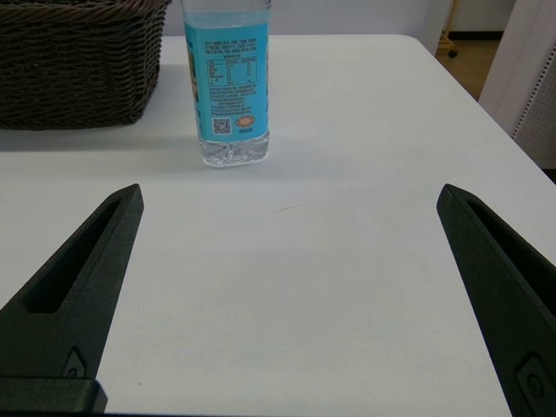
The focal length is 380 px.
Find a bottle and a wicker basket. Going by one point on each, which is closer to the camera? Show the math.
Bottle: pixel (228, 86), depth ≈ 25.2 cm
Wicker basket: pixel (15, 63), depth ≈ 29.7 cm
Comparison: 25.2 < 29.7
Closer: bottle
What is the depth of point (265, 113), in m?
0.276
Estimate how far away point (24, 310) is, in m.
0.077
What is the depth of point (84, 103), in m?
0.323
